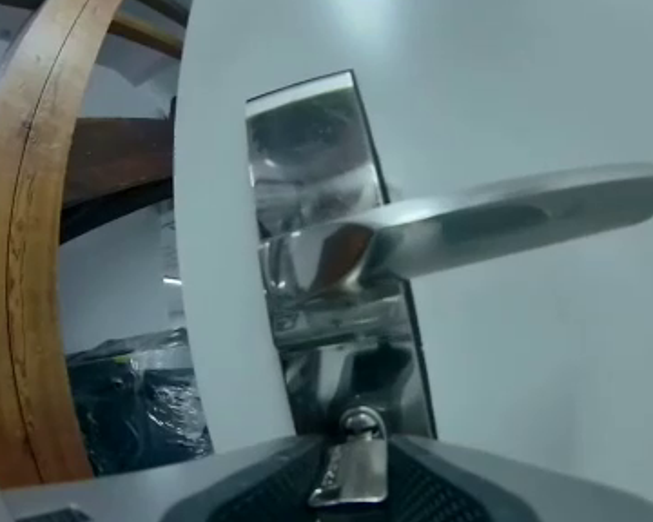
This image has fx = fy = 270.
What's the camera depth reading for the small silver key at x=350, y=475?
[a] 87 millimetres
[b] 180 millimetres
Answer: a
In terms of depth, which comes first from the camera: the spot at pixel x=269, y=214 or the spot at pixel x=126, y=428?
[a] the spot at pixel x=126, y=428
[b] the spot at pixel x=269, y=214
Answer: b
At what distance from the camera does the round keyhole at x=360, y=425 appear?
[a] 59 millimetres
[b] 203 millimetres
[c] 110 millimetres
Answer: c
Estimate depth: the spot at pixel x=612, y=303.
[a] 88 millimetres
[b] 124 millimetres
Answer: a
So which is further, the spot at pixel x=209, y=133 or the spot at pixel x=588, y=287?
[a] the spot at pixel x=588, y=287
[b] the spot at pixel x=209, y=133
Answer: b
